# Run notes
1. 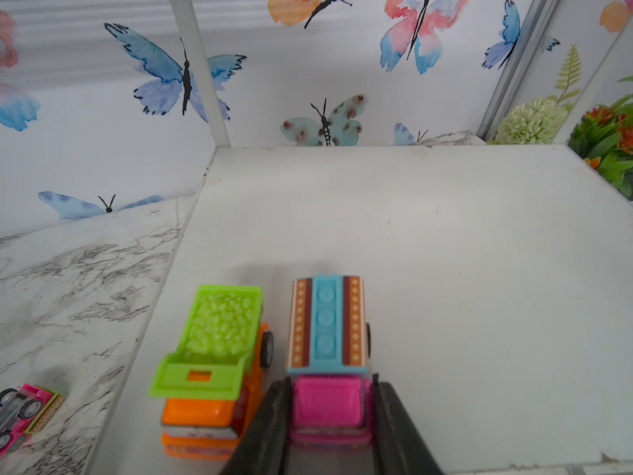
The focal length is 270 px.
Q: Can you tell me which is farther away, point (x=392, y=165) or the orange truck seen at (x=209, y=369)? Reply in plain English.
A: I'd go with point (x=392, y=165).
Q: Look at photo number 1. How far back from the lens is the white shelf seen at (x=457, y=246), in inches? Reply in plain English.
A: Roughly 5.8 inches.
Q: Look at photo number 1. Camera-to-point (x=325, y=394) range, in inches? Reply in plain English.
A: 2.9 inches.
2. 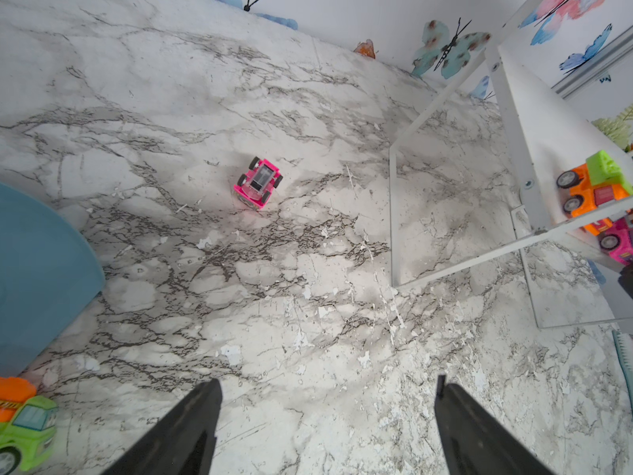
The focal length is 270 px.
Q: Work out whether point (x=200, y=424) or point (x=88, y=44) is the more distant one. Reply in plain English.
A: Point (x=88, y=44).
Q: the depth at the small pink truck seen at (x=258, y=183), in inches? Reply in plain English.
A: The depth is 9.6 inches.
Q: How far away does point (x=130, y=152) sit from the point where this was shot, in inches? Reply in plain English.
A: 9.2 inches.
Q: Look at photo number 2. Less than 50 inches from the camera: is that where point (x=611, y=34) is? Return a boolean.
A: true
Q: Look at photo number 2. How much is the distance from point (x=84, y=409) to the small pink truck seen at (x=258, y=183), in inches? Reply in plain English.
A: Close to 7.3 inches.
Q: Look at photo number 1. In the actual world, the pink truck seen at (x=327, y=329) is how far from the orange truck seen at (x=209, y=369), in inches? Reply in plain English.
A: approx 1.5 inches
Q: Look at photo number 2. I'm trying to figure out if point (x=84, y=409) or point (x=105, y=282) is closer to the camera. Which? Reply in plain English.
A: Point (x=84, y=409), by the look of it.
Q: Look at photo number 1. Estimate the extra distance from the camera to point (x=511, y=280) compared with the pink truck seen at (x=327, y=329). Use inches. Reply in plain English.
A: by 2.0 inches
